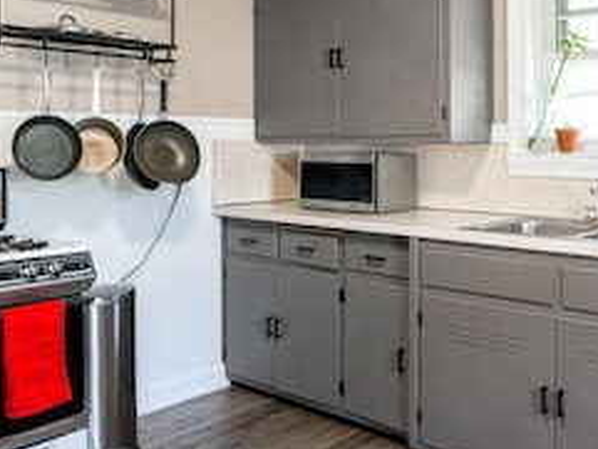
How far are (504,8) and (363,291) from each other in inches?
57.0

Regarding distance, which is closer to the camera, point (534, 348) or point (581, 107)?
point (534, 348)

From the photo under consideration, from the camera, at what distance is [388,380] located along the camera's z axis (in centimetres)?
330

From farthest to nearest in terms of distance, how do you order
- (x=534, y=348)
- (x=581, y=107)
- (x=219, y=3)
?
(x=219, y=3) > (x=581, y=107) > (x=534, y=348)

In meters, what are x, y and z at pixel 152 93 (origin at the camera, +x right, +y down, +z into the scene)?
(-0.69, -0.64, 3.70)

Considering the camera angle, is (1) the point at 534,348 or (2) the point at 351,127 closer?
(1) the point at 534,348

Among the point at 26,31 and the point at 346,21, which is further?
the point at 346,21

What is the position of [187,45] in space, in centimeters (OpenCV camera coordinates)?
(-55, -90, 382)

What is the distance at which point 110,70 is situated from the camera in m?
3.54

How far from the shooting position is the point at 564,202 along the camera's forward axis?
3289 mm

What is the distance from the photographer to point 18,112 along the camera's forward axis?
3.26 metres

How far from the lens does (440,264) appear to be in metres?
3.00

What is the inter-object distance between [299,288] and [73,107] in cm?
130

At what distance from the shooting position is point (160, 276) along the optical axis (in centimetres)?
376

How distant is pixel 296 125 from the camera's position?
3918 millimetres

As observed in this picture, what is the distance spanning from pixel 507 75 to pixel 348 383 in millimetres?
1561

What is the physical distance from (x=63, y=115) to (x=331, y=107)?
1.24 metres

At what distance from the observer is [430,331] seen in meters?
3.06

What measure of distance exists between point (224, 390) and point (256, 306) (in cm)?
49

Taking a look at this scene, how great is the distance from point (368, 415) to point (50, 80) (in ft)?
6.54

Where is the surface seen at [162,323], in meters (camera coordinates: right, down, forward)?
(-0.64, 0.46, 3.80)

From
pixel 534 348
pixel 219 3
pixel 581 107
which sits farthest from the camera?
pixel 219 3

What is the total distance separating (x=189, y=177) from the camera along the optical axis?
3.67 m
